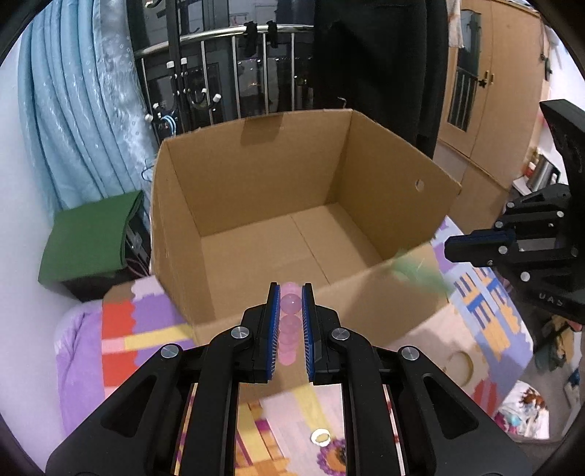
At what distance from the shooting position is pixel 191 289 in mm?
226

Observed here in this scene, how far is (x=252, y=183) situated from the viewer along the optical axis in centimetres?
37.1

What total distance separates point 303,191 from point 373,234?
0.156 meters

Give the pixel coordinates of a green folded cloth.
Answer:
(91, 238)

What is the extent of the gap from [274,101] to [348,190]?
71.6 cm

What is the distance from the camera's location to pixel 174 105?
0.452 meters

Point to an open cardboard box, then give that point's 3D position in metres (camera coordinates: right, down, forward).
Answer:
[278,175], at (-0.018, -0.110, 0.381)

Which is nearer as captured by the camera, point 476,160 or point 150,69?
point 150,69

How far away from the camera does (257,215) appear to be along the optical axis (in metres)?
0.430

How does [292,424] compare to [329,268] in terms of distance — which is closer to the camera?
[292,424]

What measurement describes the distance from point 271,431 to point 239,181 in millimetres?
377

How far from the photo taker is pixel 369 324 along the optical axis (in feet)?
0.721

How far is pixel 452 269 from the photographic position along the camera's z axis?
36.6 cm

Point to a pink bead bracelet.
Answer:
(290,303)

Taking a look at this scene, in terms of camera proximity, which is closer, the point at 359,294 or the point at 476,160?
the point at 359,294

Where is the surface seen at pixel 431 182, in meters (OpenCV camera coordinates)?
(0.179, -0.071, 0.237)

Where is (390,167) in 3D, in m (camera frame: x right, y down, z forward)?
(0.151, -0.106, 0.300)

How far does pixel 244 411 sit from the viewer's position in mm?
228

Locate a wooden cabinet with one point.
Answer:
[486,95]

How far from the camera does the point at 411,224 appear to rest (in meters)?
0.294

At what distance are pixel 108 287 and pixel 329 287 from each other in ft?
2.516
